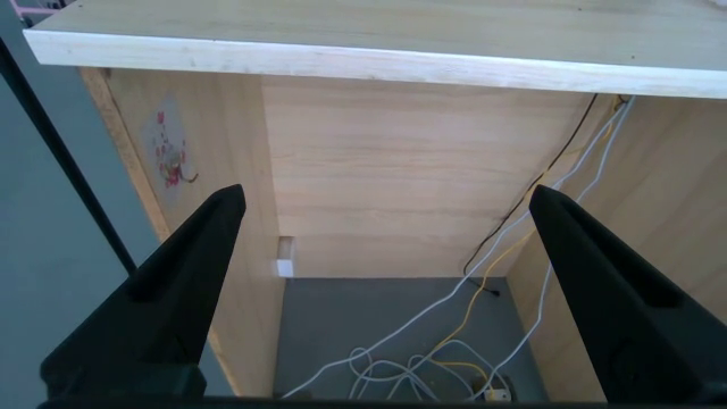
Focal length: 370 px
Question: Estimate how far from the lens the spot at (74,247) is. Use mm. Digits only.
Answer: 1182

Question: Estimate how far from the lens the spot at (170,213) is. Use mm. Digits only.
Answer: 344

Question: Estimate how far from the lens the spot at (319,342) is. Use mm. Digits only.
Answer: 1073

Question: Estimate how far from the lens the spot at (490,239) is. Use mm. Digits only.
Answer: 1116

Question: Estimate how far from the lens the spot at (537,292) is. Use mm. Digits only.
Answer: 1081

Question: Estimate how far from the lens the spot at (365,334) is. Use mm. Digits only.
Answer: 1097

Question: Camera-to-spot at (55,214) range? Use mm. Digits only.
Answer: 1216

